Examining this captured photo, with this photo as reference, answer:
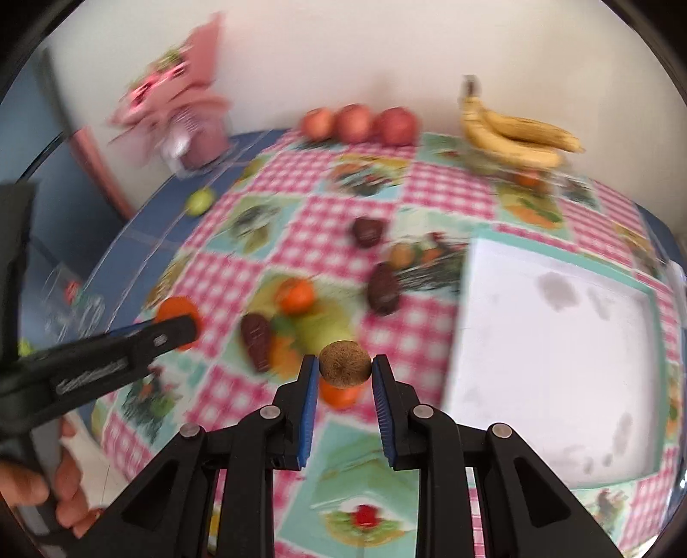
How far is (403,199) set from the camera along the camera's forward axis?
311 millimetres

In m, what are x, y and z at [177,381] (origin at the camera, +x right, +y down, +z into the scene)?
(-0.172, 0.091, 0.226)

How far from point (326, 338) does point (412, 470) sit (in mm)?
124

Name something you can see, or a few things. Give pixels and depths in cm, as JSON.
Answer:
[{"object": "white tray", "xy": [554, 365], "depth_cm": 17.7}, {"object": "brown kiwi", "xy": [344, 364], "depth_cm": 12.3}]

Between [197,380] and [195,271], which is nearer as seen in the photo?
[197,380]

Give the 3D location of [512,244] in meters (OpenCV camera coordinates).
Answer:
(0.178, -0.053, 0.231)

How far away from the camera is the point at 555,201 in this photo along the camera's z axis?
28.2 cm

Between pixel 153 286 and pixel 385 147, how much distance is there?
0.436 m

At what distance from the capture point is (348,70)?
1.212 ft

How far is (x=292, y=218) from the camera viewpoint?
0.327m

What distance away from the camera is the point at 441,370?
202mm

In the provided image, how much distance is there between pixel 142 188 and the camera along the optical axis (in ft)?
3.081

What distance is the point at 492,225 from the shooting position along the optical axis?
268 mm

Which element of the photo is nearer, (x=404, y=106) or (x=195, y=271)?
(x=195, y=271)

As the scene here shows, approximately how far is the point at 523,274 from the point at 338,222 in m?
0.221

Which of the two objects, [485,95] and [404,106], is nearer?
[485,95]

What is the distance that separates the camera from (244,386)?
0.717ft

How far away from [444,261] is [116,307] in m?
0.471
